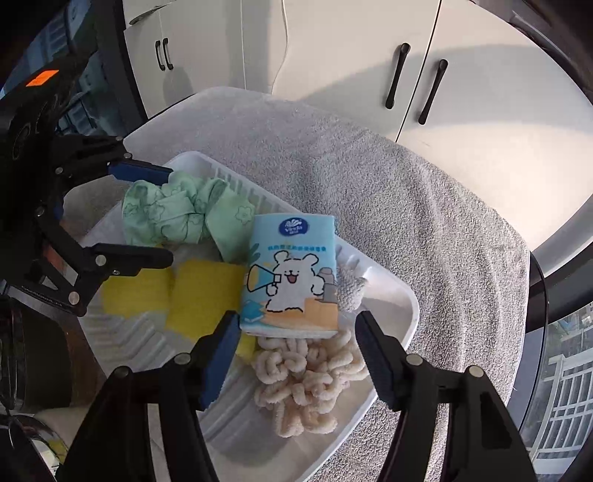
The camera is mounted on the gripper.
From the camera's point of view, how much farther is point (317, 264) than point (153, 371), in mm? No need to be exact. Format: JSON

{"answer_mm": 61}

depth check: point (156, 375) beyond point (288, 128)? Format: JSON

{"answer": false}

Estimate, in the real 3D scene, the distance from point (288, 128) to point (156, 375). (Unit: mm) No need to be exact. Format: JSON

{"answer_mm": 316}

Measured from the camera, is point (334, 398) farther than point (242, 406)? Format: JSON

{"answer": false}

